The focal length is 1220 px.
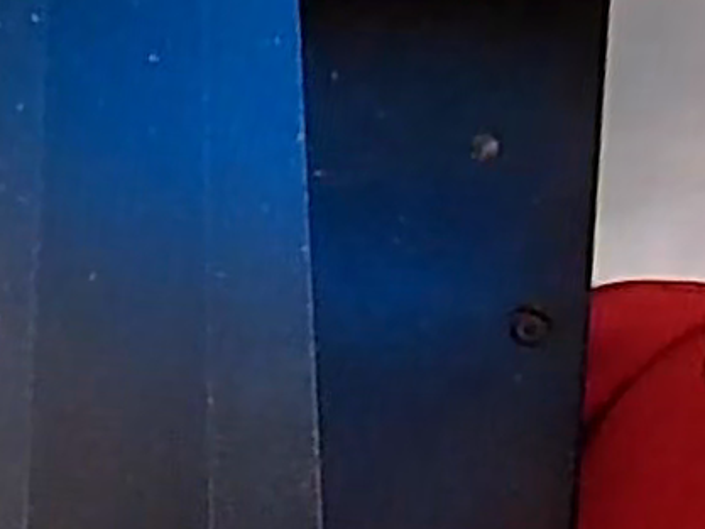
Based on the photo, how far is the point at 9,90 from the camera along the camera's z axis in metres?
0.229

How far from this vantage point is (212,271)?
22.1 cm

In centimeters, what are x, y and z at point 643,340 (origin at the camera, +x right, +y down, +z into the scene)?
(11.3, 3.1, 50.0)

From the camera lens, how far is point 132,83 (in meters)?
0.234

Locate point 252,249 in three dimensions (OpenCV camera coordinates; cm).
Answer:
(-1.9, -0.3, 22.4)

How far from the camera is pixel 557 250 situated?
0.389 metres

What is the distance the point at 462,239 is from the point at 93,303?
190 millimetres

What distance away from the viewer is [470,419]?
367 millimetres

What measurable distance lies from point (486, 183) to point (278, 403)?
0.651 ft

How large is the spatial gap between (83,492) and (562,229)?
0.226m

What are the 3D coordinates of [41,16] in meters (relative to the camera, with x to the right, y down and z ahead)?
(-0.061, -0.048, 0.237)

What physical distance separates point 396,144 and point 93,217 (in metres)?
0.188

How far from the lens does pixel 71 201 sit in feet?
0.730

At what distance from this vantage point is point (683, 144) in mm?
809

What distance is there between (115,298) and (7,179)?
3.1cm

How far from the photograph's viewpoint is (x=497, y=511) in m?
0.358

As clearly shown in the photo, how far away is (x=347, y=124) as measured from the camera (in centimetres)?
39.5
